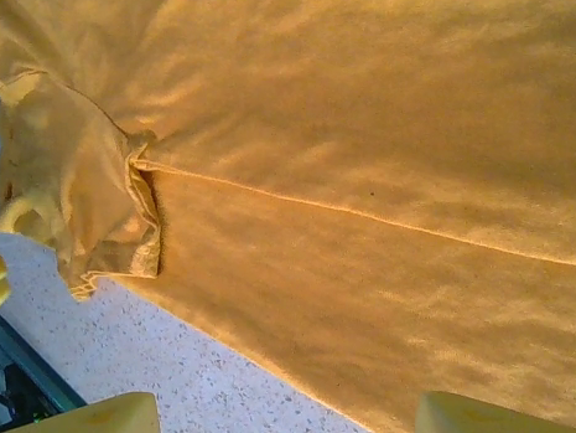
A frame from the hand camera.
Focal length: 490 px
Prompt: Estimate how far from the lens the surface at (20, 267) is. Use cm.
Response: 46.2

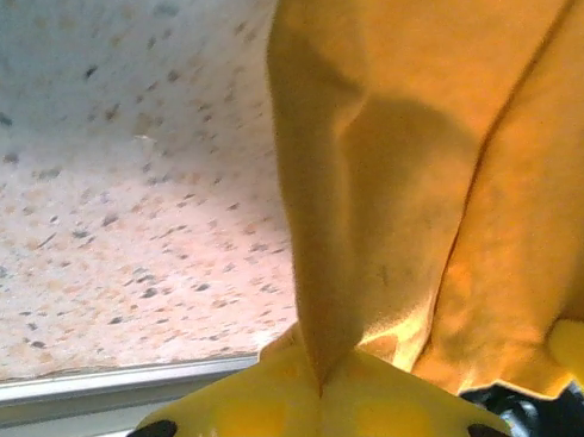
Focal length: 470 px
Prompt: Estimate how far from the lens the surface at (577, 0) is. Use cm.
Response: 13.9

